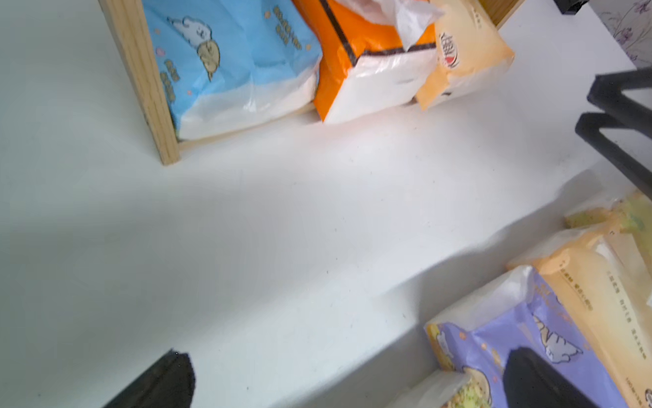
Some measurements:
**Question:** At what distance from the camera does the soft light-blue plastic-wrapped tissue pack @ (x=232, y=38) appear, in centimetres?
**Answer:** About 20.2 cm

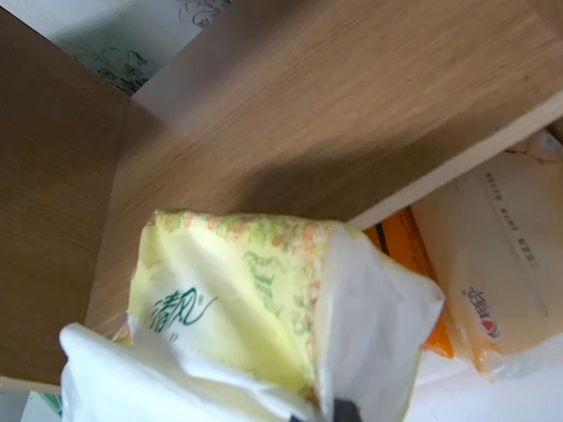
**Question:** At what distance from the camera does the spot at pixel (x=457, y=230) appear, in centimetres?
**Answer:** About 23.8 cm

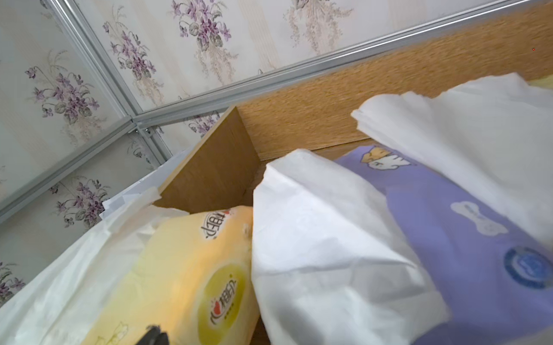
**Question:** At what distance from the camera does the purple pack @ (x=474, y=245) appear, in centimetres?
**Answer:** About 11.1 cm

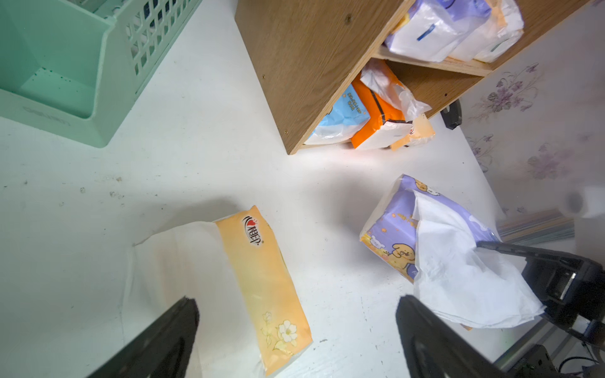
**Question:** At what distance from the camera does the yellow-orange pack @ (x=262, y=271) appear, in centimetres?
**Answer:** About 18.8 cm

